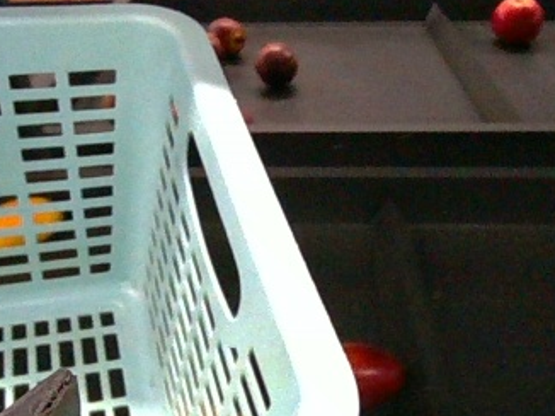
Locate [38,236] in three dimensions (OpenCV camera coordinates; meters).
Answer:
(-0.149, 0.018, 0.428)

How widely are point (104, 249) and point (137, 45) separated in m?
0.15

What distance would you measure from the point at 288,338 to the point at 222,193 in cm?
8.0

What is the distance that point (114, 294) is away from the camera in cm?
45.3

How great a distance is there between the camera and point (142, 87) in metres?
0.37

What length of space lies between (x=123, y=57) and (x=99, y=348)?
179 mm

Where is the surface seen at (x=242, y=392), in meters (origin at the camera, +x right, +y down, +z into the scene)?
(-0.014, 0.074, 0.268)

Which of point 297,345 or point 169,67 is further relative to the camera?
point 169,67

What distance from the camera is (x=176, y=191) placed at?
13.53 inches

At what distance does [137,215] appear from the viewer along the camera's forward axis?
41.9 cm

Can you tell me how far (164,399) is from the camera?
393mm

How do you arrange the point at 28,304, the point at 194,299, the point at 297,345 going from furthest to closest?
the point at 28,304 > the point at 194,299 > the point at 297,345

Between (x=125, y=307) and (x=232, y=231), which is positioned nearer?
(x=232, y=231)

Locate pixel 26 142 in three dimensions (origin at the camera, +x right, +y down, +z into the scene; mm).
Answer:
(-137, -35, 378)

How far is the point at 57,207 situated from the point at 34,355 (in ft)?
0.30

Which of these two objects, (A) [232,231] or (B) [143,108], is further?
(B) [143,108]

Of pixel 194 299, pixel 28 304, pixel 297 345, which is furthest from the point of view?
pixel 28 304

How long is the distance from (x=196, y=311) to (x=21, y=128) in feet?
0.57

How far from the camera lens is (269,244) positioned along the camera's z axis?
0.24 metres

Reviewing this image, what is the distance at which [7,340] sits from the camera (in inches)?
16.62

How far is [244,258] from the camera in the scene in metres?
0.25

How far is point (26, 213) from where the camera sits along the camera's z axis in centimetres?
40.5

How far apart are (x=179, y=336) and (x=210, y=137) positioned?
115mm
